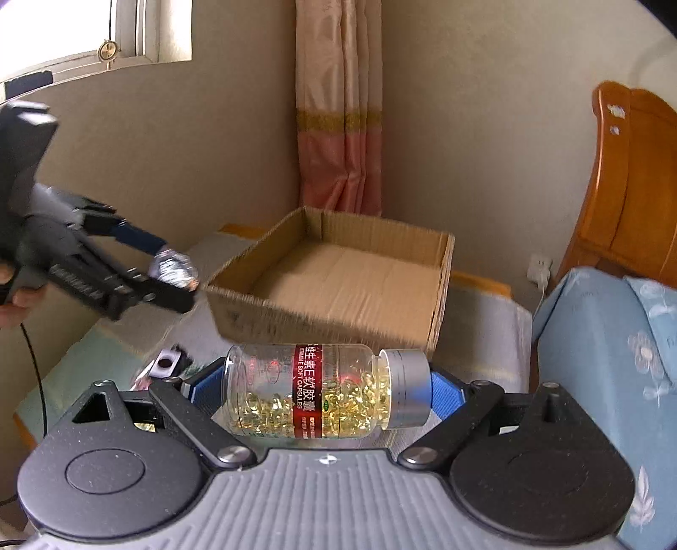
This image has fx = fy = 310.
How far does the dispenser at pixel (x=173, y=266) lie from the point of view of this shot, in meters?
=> About 0.192 meters.
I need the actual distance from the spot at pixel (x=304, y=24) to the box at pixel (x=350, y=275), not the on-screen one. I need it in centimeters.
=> roughly 66.3 centimeters
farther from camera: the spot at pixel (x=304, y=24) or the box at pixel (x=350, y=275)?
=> My answer is the spot at pixel (x=304, y=24).
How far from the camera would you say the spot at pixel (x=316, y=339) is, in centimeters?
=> About 30.9 centimeters from the camera.
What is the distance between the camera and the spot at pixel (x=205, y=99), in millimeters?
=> 519 millimeters, roughly.
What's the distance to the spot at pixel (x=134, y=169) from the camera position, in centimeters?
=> About 44.0 centimeters.
